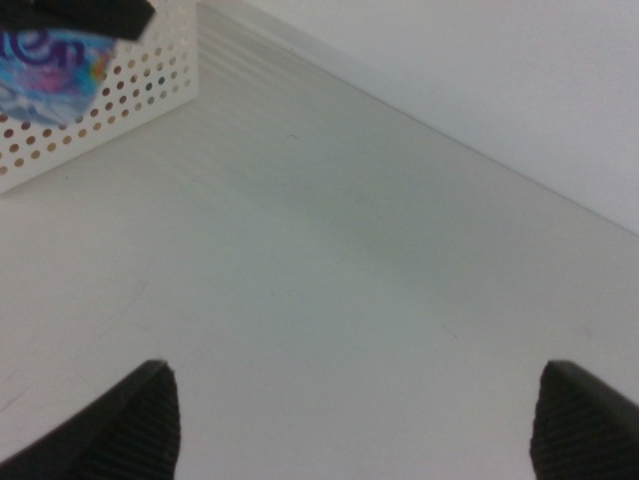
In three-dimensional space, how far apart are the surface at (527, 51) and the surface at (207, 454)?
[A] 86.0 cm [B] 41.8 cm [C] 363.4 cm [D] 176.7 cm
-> [B]
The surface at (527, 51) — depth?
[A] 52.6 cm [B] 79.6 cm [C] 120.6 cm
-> [A]
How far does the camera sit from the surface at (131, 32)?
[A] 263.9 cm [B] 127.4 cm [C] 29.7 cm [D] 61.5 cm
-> [C]
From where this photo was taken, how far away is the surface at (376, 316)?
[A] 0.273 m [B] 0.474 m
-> [B]
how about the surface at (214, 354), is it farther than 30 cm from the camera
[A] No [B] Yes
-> [B]
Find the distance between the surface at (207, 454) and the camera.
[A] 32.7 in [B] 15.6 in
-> [B]
